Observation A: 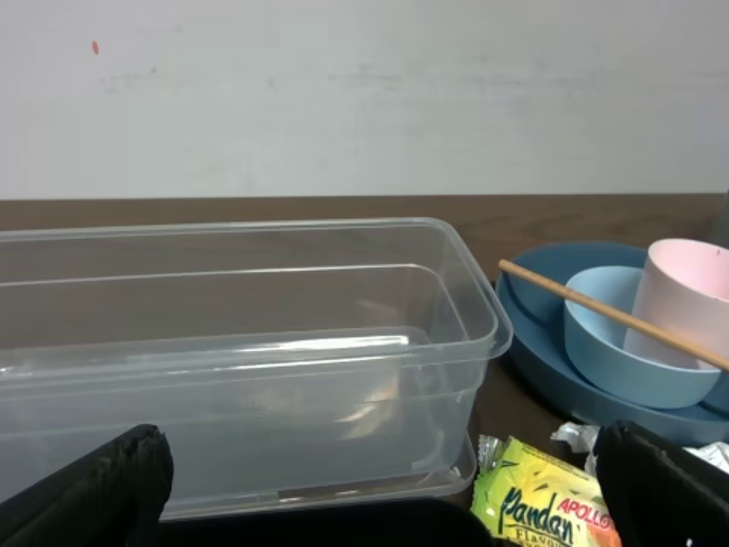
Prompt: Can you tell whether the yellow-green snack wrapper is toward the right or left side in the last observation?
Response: right

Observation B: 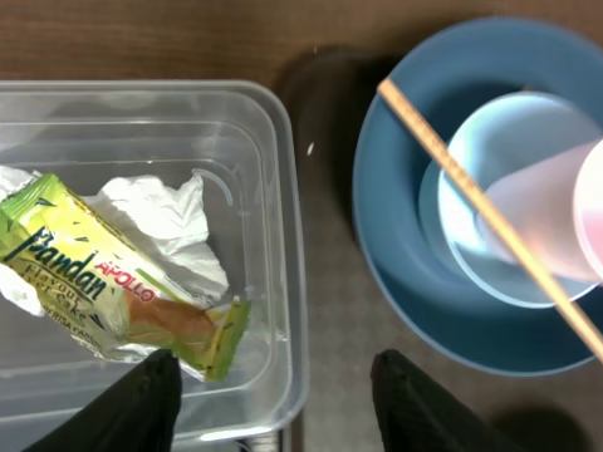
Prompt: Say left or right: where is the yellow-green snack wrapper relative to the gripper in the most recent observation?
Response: left

